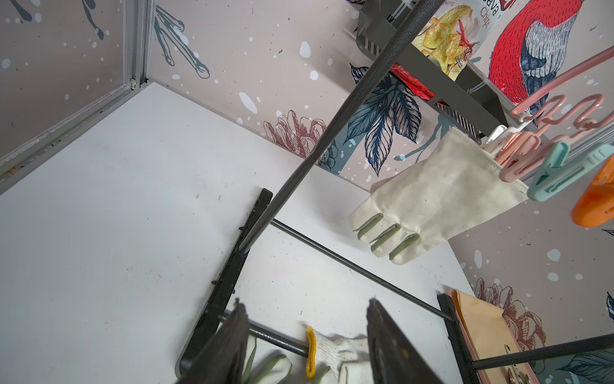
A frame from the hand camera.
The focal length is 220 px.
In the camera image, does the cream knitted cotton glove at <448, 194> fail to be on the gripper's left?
yes

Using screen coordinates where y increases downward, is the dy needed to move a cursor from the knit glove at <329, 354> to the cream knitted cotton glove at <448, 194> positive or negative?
negative

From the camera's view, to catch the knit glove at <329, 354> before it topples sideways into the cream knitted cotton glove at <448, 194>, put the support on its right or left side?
right

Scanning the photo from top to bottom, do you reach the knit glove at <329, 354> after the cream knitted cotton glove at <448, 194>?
yes

